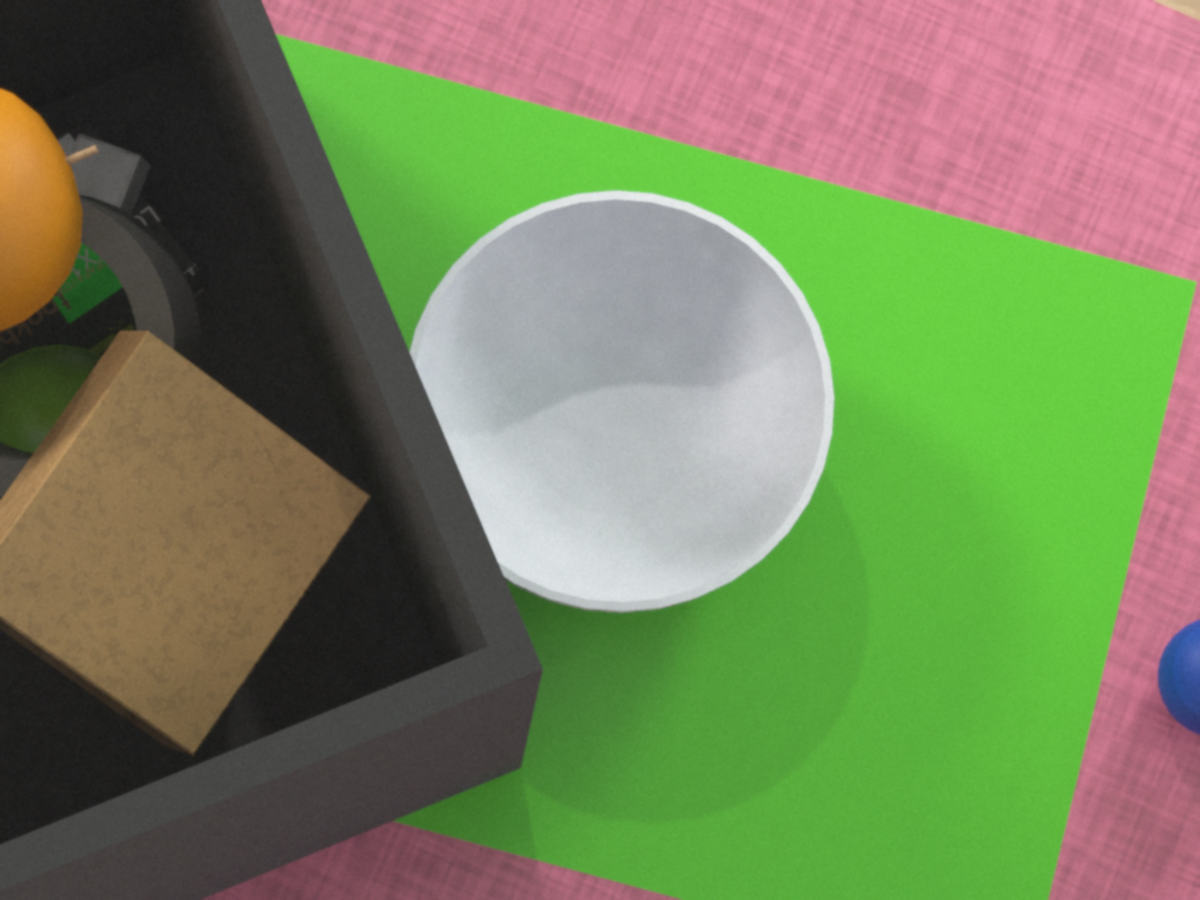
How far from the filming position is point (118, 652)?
1.262 m

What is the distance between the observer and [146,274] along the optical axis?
4.273 feet

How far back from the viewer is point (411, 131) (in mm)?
1474

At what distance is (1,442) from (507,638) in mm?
231

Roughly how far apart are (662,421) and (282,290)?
0.473 ft

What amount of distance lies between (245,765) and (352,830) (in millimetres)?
202

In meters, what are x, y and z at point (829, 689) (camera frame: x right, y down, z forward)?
(0.081, 0.085, 1.438)

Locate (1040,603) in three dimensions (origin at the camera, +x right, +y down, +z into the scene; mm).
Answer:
(157, 55, 1448)

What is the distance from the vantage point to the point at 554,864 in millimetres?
1420

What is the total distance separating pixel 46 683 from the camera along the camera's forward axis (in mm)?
1422

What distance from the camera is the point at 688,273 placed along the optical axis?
4.722 feet

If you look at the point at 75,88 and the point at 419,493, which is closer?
the point at 419,493

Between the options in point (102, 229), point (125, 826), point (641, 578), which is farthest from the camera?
point (641, 578)

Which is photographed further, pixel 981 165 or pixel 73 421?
pixel 981 165

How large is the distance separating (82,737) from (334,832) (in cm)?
10.1

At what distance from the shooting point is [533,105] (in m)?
1.478

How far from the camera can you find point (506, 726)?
130.3cm
